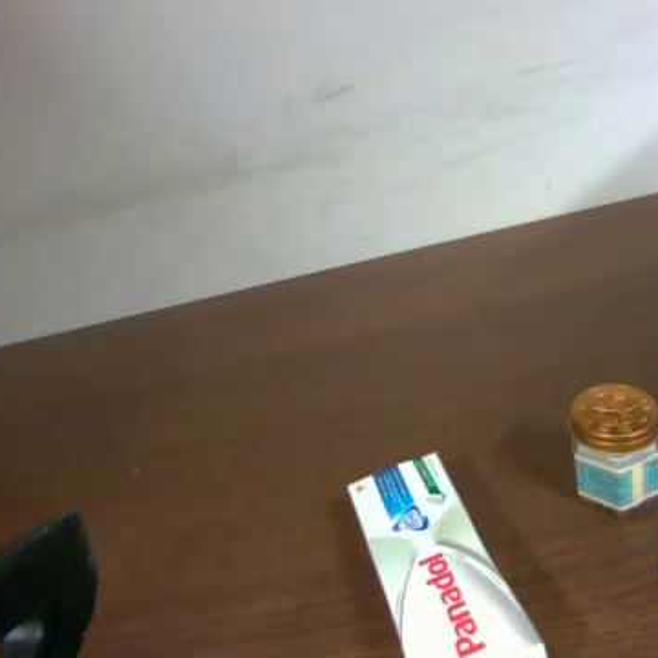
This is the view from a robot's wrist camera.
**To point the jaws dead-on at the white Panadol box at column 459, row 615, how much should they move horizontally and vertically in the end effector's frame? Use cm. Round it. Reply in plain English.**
Aligning the claw with the white Panadol box at column 459, row 615 in the end effector's frame takes 3 cm to the right and 13 cm down.

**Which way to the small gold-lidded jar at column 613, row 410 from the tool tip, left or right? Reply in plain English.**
For alignment with the small gold-lidded jar at column 613, row 410, the direction of travel is right.

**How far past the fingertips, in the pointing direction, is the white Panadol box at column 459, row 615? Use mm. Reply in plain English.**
To be level with the white Panadol box at column 459, row 615, the gripper must still advance 90 mm.

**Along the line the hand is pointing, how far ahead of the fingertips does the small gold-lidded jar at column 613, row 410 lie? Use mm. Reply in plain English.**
The fingertips would come level with the small gold-lidded jar at column 613, row 410 after a forward move of 162 mm.

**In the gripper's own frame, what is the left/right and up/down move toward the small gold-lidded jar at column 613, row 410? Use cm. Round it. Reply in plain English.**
Aligning the claw with the small gold-lidded jar at column 613, row 410 in the gripper frame takes 11 cm to the right and 8 cm down.

